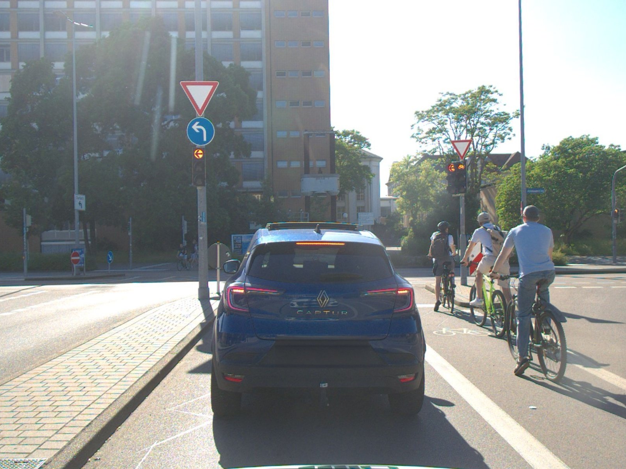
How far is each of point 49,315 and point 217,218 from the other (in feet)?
134

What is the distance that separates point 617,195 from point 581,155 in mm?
5303

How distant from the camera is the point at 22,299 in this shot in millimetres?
17176

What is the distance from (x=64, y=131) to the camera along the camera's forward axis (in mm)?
49080

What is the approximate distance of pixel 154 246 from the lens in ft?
207

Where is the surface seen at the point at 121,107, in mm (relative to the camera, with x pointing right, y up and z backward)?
(-14860, 9416, -49119)

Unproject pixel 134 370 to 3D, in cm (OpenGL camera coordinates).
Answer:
(-180, -132, -641)

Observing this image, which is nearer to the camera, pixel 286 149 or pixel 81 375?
pixel 81 375

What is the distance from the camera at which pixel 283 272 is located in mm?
4984

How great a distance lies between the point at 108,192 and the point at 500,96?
43.5 m

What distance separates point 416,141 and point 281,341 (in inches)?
2709

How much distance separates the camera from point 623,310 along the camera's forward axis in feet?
41.0

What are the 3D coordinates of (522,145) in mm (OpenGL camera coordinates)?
(8511, 3458, -25643)

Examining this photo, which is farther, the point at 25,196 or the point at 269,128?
the point at 269,128

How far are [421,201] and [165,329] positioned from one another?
69019 millimetres

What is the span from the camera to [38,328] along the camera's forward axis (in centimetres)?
1054

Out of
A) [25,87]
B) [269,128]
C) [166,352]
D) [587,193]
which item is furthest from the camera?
[269,128]

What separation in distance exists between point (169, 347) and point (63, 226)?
179ft

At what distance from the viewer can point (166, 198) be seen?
50857 mm

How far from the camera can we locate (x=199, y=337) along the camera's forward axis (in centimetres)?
890

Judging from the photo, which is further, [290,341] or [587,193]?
[587,193]

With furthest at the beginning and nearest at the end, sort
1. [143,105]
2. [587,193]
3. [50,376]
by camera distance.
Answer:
[143,105] → [587,193] → [50,376]

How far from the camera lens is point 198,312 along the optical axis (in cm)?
1121
